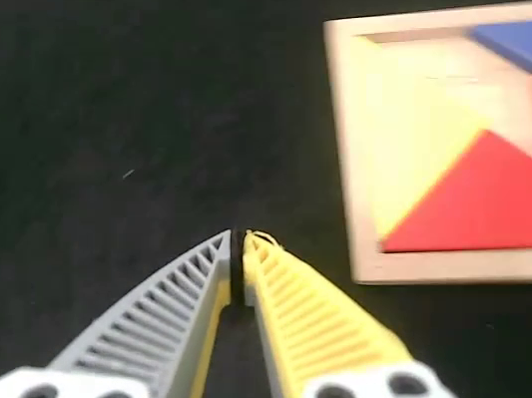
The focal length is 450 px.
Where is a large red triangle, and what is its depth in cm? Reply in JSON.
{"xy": [497, 199], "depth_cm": 18.0}
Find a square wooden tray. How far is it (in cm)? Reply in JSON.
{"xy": [422, 35], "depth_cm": 21.3}
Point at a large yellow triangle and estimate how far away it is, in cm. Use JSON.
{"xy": [420, 129], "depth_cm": 19.4}
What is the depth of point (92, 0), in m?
0.239
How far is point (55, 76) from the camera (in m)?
0.223
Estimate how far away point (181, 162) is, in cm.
19.9
